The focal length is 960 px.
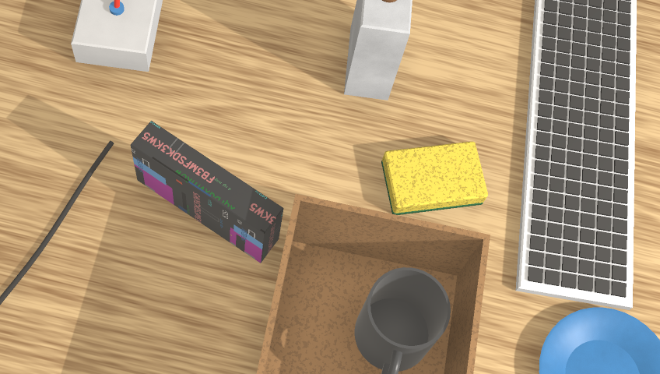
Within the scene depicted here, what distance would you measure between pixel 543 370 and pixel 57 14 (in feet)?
2.29

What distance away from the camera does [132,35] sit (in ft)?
3.60

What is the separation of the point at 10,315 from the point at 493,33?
66.2cm

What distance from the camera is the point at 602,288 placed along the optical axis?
3.493ft

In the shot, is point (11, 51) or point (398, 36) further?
point (11, 51)

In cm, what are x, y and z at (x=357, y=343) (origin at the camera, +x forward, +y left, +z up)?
(101.8, -2.9, -16.6)

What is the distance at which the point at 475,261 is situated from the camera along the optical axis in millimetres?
976

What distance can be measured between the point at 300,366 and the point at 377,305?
0.11 metres

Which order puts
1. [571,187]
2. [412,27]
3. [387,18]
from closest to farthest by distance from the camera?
1. [387,18]
2. [571,187]
3. [412,27]

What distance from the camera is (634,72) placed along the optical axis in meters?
1.19

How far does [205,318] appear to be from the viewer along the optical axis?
1.02 m

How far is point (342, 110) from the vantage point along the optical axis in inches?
44.83

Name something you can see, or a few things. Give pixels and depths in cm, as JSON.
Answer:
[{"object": "sponge", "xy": [433, 178], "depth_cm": 108.7}, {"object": "keyboard", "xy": [580, 153], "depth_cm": 112.9}]

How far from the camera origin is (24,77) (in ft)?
3.65

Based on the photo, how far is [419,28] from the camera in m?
1.20

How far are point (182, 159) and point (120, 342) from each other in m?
0.20

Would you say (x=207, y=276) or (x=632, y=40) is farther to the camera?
(x=632, y=40)

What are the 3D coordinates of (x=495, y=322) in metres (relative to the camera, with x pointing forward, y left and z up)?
(1.054, -0.182, -0.149)
